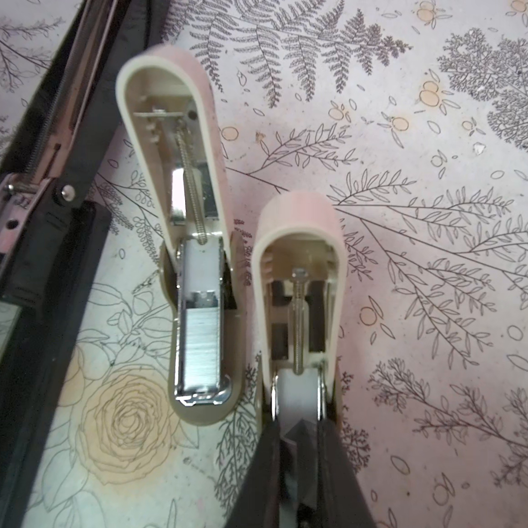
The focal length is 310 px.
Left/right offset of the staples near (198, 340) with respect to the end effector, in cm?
Maybe 3.5 cm left.
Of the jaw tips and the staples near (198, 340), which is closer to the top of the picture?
The staples near (198, 340) is nearer the top of the picture than the jaw tips.
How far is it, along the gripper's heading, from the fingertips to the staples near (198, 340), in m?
Close to 0.024 m.
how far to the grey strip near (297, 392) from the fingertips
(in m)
The grey strip near (297, 392) is 0.013 m away.
